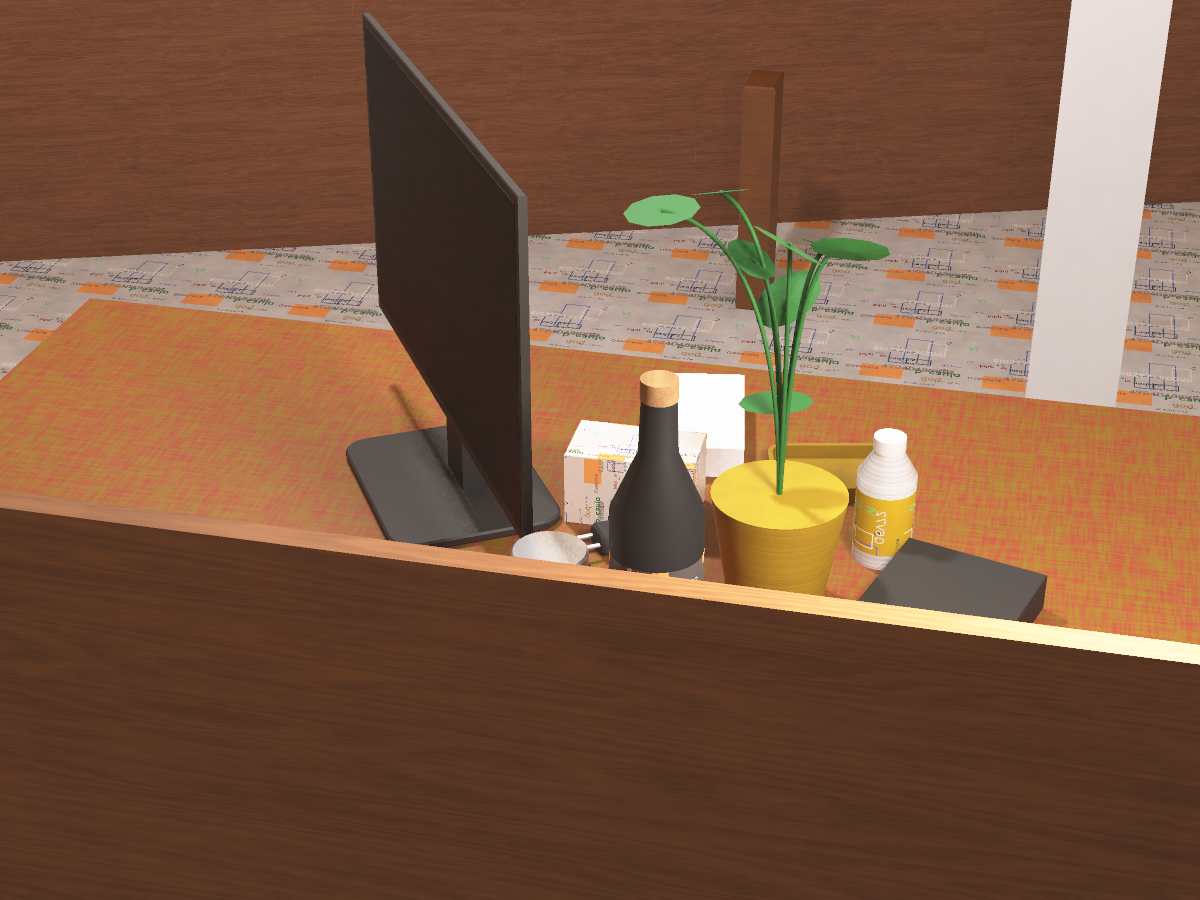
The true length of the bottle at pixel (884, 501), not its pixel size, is 0.13 m.
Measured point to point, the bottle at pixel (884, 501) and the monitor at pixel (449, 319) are 0.43 m apart.
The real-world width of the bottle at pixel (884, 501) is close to 0.05 m.
